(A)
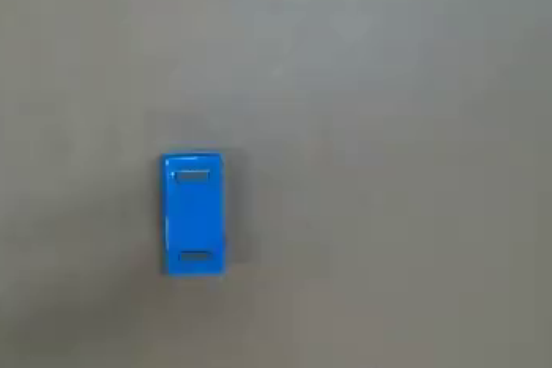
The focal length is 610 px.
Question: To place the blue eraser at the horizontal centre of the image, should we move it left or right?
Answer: Right

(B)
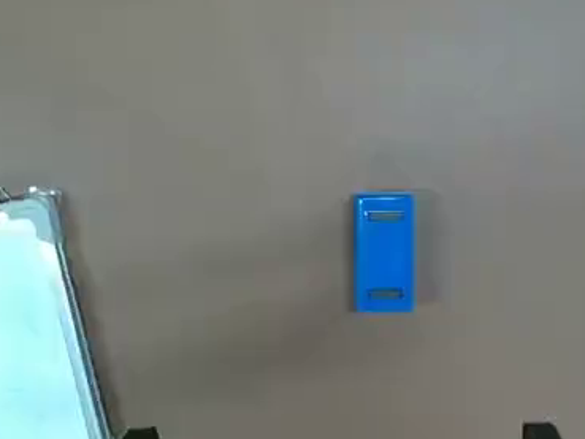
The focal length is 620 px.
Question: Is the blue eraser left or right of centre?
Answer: Right

